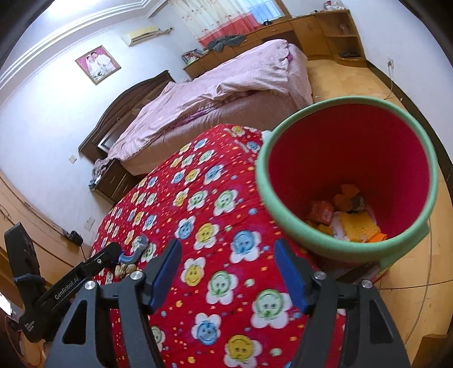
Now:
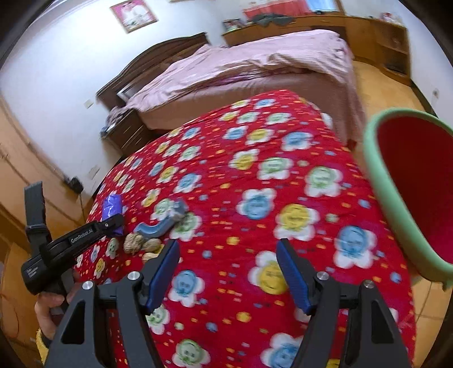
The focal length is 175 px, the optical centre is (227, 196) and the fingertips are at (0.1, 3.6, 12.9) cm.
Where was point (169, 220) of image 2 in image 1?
[138, 250]
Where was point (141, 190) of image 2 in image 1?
[123, 233]
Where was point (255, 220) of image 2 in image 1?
[184, 239]
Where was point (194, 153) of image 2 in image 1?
[153, 199]
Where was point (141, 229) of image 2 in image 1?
[121, 259]
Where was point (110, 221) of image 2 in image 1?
[102, 257]
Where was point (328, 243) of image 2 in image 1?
[224, 247]
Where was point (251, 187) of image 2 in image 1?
[183, 218]
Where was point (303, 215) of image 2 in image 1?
[210, 230]
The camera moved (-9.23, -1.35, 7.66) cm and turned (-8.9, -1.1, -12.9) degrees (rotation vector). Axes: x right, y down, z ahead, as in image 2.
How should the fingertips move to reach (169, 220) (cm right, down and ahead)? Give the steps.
In image 1: (138, 250)
Lens distortion: too large to triangulate
Depth by eye: about 19.8 cm
Right of the camera: about -6.8 cm
Down from the camera: about 2.9 cm
Offset = (right, down, depth) - fingertips = (-6.8, 2.9, 19.8) - (0.1, 3.6, 12.9) = (-6.9, -0.7, 6.9) cm
If I closed now, would that point be between the fingertips? no
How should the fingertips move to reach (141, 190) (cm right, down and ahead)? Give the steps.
In image 1: (123, 233)
Lens distortion: too large to triangulate
Depth by eye: about 29.4 cm
Right of the camera: about -15.7 cm
Down from the camera: about -1.2 cm
Offset = (right, down, depth) - fingertips = (-15.7, -1.2, 29.4) - (0.1, 3.6, 12.9) = (-15.8, -4.8, 16.5) cm
If I closed now, would that point be between the fingertips? no
